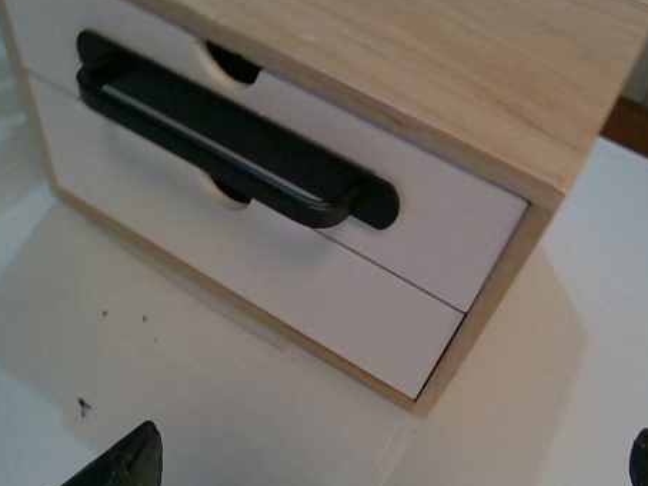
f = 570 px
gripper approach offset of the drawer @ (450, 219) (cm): 18
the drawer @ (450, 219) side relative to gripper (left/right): right
